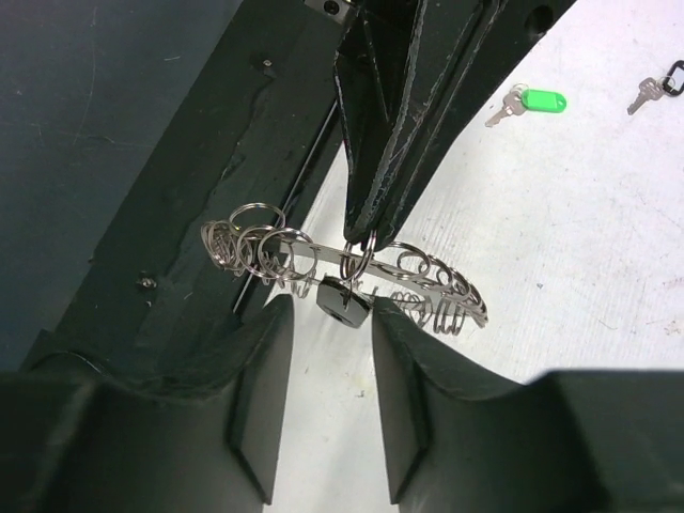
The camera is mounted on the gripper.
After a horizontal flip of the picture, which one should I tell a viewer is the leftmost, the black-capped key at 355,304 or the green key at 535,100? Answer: the green key
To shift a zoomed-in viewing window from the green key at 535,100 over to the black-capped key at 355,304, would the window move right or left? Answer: left
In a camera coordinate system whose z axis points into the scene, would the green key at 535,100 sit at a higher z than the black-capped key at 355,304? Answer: yes
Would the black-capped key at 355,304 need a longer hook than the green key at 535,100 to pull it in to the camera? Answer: no
